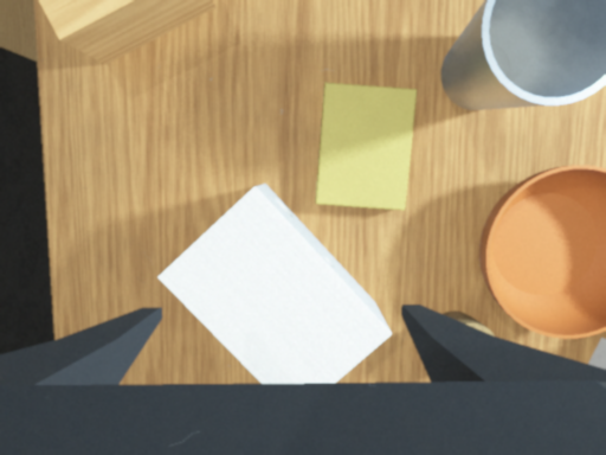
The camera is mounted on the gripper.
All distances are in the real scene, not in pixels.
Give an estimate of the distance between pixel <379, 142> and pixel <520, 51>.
~0.101 metres.
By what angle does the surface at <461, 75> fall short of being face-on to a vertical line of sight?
~84 degrees.
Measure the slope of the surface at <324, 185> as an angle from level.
~1 degree.
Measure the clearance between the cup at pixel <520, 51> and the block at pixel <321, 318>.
~0.120 metres.
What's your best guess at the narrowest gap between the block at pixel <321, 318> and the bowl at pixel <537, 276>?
~0.067 metres.
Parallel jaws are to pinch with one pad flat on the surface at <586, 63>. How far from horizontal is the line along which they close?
~6 degrees.
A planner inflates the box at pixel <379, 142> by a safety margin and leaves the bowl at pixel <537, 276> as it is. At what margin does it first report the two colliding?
~0.049 metres.
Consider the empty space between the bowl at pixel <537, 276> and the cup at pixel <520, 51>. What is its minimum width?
~0.042 metres.
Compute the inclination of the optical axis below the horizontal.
~83 degrees.
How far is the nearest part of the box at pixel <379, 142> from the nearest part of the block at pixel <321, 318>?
~0.016 metres.
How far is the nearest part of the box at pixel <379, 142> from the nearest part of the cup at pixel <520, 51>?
~0.019 metres.
